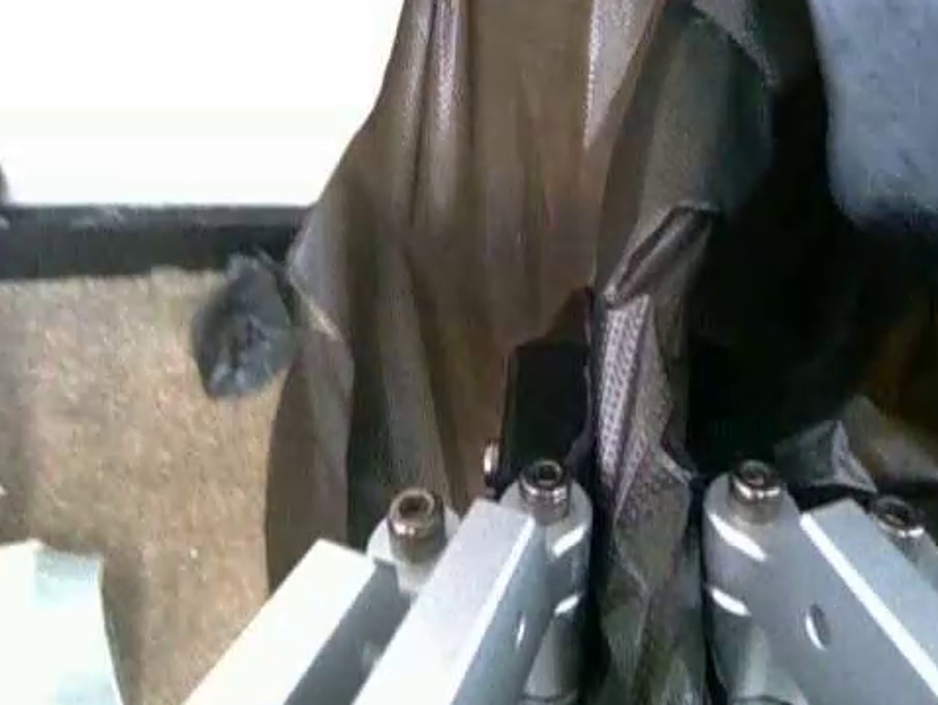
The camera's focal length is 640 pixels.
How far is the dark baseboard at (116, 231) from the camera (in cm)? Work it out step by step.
Physical size ≈ 4.2 cm
Opposite edges: (116, 208), (118, 274)
Size in pixels = sqrt((118 - 116)^2 + (274 - 208)^2) = 66 px
Distance = focal length * physical size / size in pixels = 640 * 4.2 / 66 = 40.7 cm
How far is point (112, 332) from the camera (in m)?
0.412
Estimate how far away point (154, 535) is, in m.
0.378
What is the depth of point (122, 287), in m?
0.424
